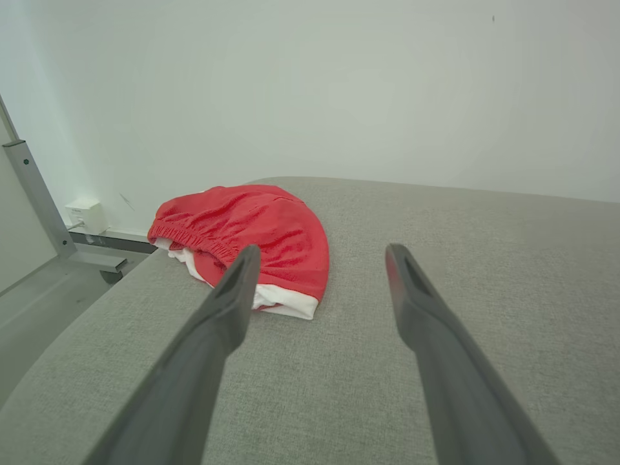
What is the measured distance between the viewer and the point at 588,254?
0.29m

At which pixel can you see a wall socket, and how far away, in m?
(84,214), 0.893 m

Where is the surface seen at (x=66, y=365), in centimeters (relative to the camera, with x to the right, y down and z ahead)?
(-19.2, 10.5, 24.1)

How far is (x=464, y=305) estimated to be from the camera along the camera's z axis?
248mm

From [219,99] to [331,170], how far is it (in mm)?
285

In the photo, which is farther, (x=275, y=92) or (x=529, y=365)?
(x=275, y=92)

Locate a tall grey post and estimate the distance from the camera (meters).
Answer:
(32,193), 0.744 meters

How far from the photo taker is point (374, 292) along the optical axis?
0.27 m

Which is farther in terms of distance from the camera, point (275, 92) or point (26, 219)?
point (26, 219)

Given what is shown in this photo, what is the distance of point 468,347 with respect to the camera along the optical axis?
0.07m

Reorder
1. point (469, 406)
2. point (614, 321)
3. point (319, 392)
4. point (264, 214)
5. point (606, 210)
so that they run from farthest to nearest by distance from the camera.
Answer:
point (606, 210) > point (264, 214) > point (614, 321) > point (319, 392) > point (469, 406)

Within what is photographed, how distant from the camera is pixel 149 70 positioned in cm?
70.1

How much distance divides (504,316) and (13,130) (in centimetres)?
100.7

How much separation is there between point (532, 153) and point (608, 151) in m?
0.13

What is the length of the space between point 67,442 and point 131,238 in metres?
0.84

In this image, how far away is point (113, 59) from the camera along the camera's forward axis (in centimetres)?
71.1

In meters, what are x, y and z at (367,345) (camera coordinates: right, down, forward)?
(0.044, 0.084, 0.228)

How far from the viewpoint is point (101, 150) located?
831 millimetres

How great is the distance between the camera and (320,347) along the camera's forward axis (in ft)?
0.75
